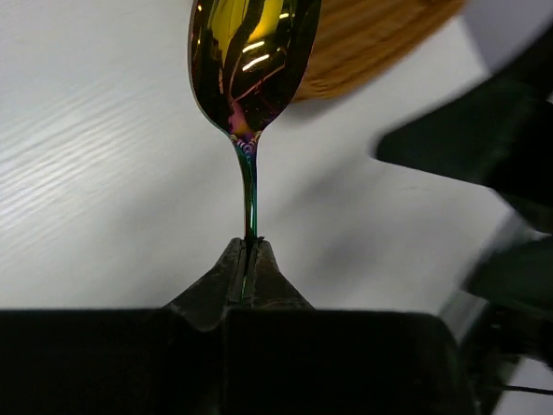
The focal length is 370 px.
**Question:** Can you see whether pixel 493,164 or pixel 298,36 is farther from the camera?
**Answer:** pixel 493,164

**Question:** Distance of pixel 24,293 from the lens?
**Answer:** 9.7 inches

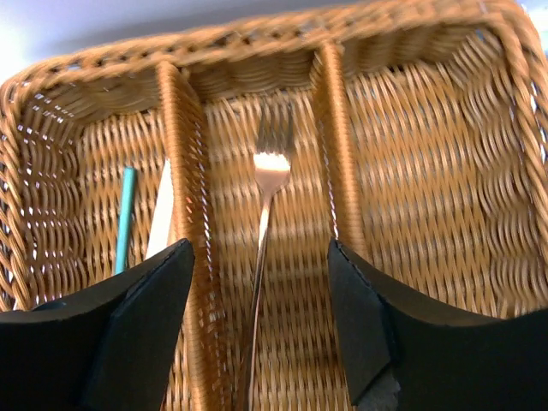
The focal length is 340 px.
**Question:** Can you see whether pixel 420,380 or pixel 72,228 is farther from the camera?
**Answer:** pixel 72,228

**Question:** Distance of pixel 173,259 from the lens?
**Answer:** 4.7 inches

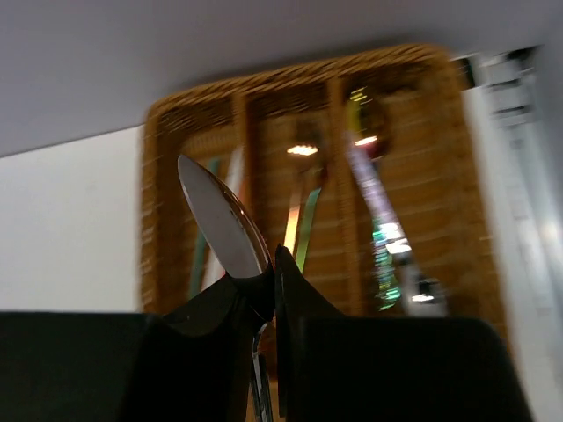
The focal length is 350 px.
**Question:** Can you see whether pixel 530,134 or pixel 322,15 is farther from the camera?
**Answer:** pixel 530,134

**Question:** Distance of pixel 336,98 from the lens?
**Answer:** 12.0 inches

